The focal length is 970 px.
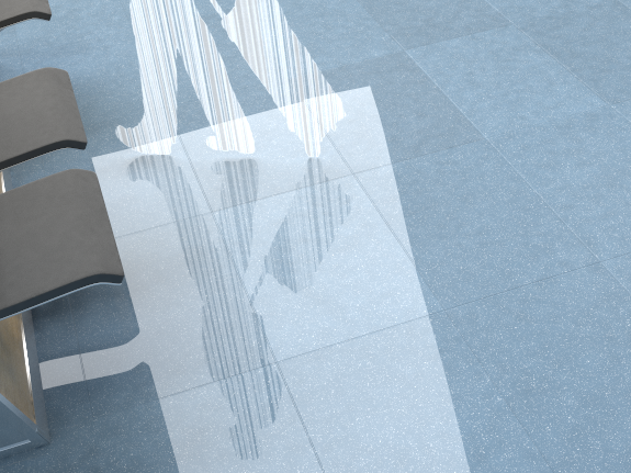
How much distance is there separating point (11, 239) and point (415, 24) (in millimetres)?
2201

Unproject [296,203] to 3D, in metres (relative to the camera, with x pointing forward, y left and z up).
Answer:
(3.17, 0.06, 0.11)

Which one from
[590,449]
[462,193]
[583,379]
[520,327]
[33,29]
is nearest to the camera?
[590,449]

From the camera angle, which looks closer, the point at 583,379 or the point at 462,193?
the point at 583,379

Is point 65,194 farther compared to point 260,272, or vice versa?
point 260,272

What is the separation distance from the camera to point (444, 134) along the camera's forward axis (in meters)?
3.41

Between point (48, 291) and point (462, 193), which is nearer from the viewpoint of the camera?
point (48, 291)

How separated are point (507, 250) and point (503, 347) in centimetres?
40

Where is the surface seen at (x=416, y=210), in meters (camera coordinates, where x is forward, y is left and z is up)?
(3.08, -0.32, 0.08)

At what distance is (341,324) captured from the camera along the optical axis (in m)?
2.70

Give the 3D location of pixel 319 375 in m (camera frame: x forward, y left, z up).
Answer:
(2.56, -0.01, -0.36)

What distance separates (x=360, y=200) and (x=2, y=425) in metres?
1.31

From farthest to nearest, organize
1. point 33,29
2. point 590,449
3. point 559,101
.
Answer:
point 33,29 → point 559,101 → point 590,449

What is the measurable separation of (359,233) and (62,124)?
0.95 meters

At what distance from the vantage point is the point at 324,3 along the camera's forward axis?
4.35 metres

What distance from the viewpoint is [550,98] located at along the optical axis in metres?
3.54

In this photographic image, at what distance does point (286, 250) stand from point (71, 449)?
2.92ft

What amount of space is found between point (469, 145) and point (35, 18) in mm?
1644

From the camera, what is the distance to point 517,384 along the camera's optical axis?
2466 millimetres

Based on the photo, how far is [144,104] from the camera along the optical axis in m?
3.35

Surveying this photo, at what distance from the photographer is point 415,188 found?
317 centimetres

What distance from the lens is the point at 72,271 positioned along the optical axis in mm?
2340

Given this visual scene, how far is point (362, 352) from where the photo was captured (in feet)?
8.55
